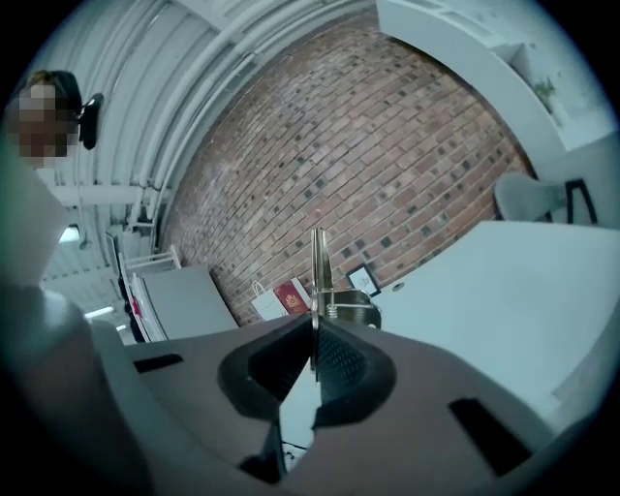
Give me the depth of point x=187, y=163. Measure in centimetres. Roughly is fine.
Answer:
113
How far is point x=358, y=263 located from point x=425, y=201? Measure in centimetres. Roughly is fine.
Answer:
40
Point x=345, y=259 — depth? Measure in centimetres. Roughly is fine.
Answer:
68
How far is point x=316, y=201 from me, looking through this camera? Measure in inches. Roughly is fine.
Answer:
27
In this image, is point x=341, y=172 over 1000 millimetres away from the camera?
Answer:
no
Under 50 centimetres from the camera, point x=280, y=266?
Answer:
no
